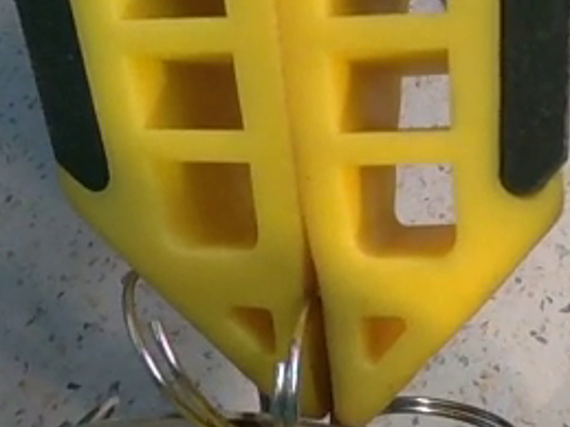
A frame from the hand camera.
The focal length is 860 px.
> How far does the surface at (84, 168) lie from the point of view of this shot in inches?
3.4
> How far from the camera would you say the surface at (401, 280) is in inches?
3.3
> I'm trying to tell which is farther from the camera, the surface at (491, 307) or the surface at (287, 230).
surface at (491, 307)
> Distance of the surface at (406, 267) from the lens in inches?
3.3
